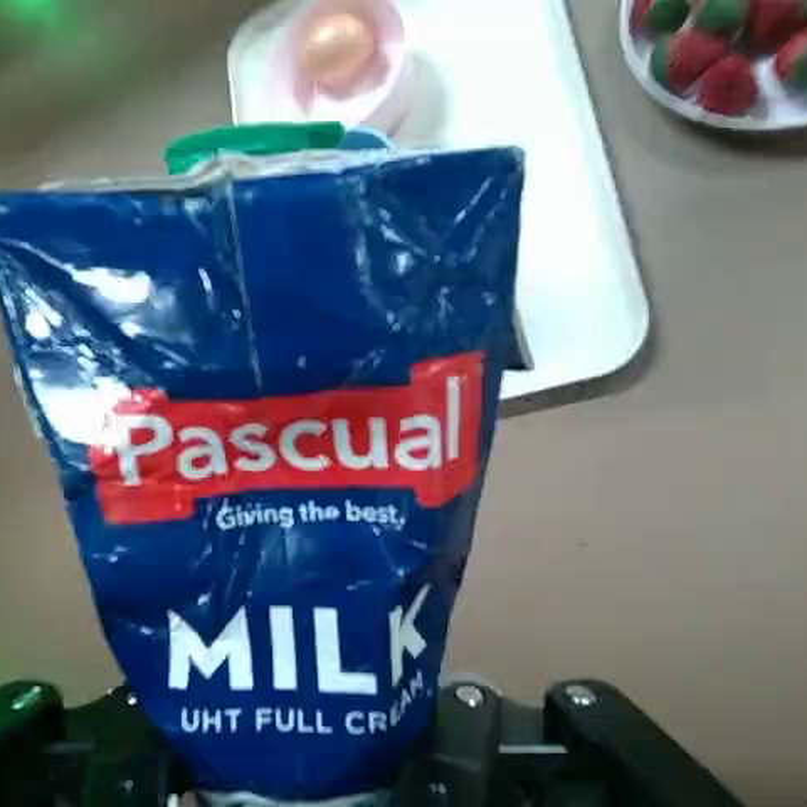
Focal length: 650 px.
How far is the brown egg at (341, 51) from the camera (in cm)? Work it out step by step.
Actual span ≈ 5.4 cm
Edge pixels: (305, 33), (368, 65)
Apparent span = √((368 - 305)² + (65 - 33)²) = 71 px
Depth = focal length × actual span / apparent span = 650 × 5.4 / 71 = 49.4 cm
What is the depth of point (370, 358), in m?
0.07
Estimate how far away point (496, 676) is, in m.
0.39
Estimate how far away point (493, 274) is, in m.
0.07
